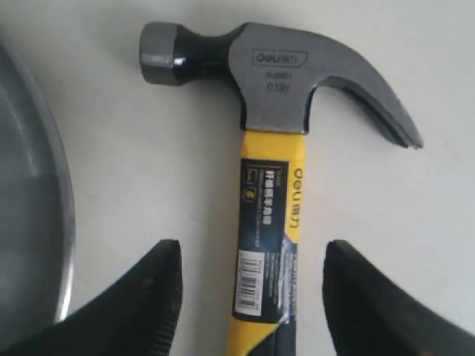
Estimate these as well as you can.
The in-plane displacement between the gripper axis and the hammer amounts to 7 millimetres right and 56 millimetres up.
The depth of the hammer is 139 millimetres.
